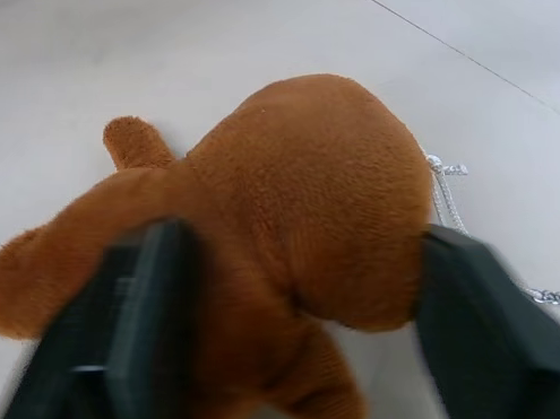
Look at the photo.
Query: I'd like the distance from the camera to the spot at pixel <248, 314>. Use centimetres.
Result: 9.0 centimetres
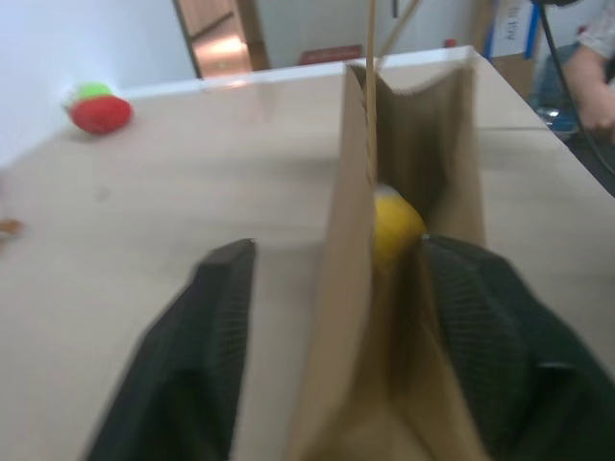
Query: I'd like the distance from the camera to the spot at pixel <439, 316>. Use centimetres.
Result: 8.5 centimetres
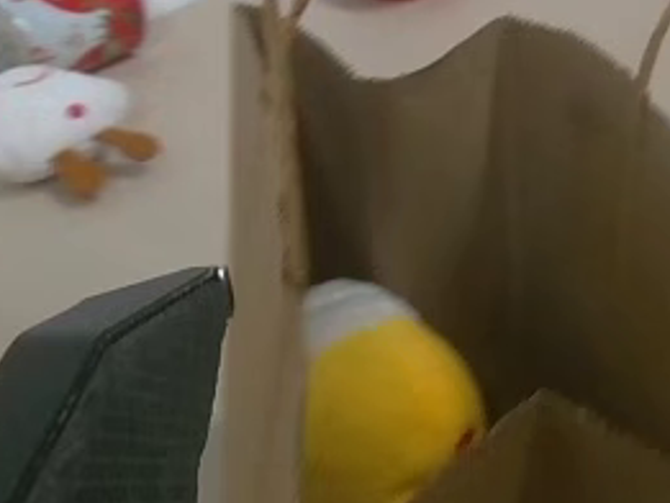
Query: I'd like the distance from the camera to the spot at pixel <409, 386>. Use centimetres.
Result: 24.4 centimetres
